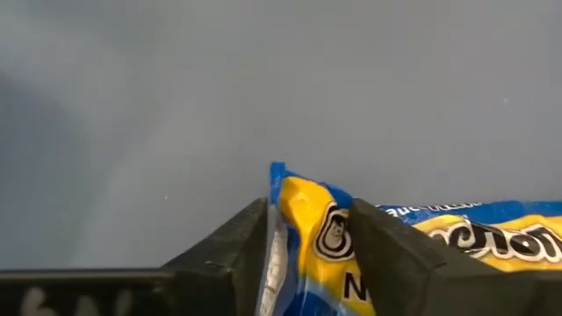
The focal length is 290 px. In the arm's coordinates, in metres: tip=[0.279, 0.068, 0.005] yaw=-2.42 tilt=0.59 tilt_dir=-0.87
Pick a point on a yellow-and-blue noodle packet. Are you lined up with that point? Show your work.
Yellow-and-blue noodle packet: at (506, 233)
Spot straight below the gripper: (309, 210)
Error right in the picture ≈ 0.069 m
Error up in the picture ≈ -0.008 m
Picture right, in the arm's axes = (cos(yaw), sin(yaw)) = (cos(-2.42), sin(-2.42)) = (-0.751, -0.661)
Picture up, in the arm's axes = (-sin(yaw), cos(yaw)) = (0.661, -0.751)
Move = error right × picture right + error up × picture up = 0.069 × (-0.751, -0.661) + (-0.008) × (0.661, -0.751) = (-0.057, -0.040) m
Goal = tip + move = (0.279, 0.068) + (-0.057, -0.040) = (0.222, 0.028) m
Length of the move = √((-0.057)² + (-0.040)²) = 0.070 m
Lined up (within 0.02 m)? 0.070 ≥ 0.02, so no
